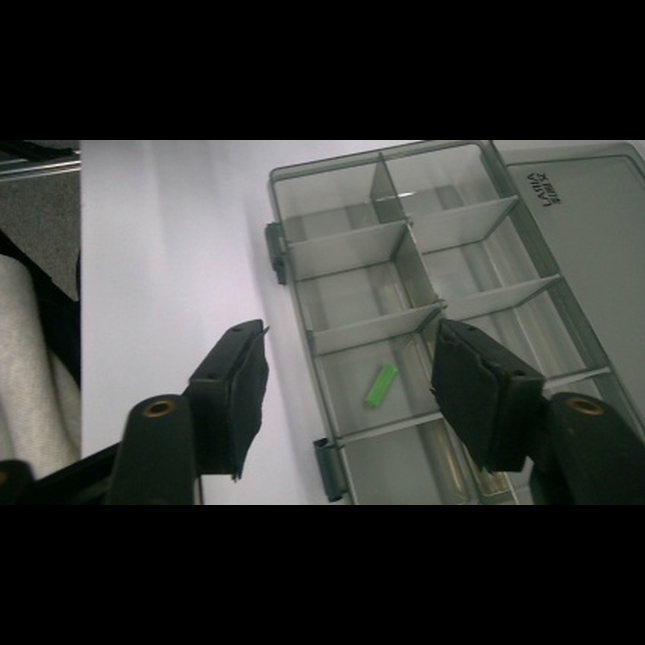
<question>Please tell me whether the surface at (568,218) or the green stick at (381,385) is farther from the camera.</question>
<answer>surface at (568,218)</answer>
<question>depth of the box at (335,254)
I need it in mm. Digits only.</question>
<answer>184</answer>
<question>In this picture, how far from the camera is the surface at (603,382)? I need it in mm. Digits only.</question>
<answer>151</answer>
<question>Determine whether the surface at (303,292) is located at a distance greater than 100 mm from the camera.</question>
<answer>yep</answer>
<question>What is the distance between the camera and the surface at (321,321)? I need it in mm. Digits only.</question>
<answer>198</answer>
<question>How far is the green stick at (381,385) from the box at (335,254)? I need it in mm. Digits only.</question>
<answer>77</answer>
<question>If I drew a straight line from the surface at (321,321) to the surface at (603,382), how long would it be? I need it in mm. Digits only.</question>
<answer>141</answer>
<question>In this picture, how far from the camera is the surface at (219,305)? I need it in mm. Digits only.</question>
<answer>201</answer>
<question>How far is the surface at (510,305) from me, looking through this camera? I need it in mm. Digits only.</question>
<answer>192</answer>
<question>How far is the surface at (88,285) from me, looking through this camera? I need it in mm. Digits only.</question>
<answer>206</answer>
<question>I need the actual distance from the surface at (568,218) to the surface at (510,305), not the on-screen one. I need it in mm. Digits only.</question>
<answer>79</answer>
